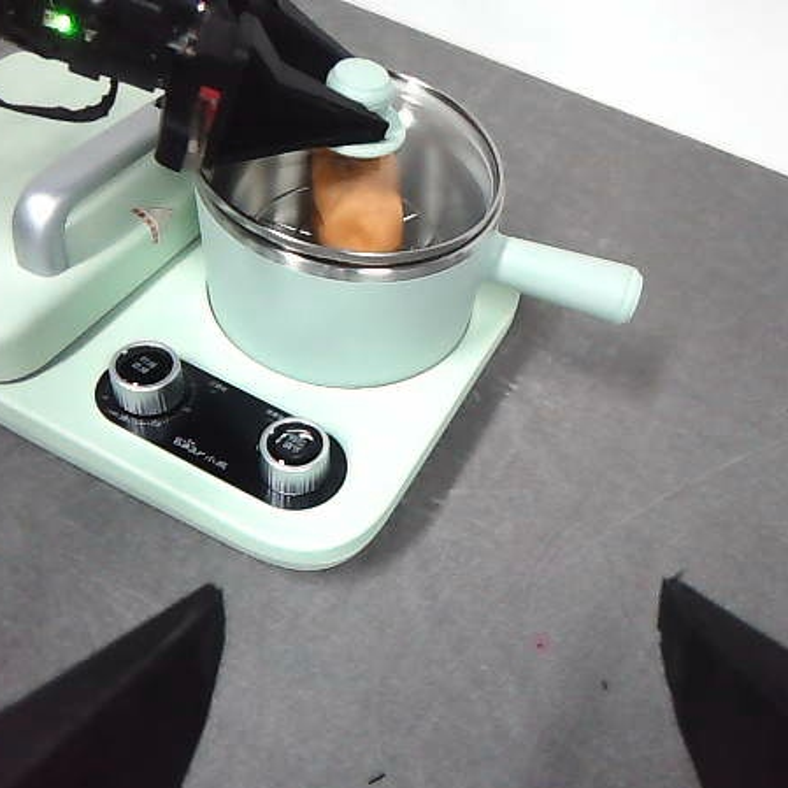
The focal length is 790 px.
Getting the TCP in line with the lid at (451, 167) takes 7 millimeters to the right and 44 millimeters up.
Getting the TCP in line with the orange-brown potato at (360, 200) takes 40 millimeters to the left and 30 millimeters up.
The approach depth from the fingertips to the orange-brown potato at (360, 200) is about 307 millimeters.
Centering the tool tip on the small steamer at (337, 308) calls for a sideways translation of 49 millimeters to the left.
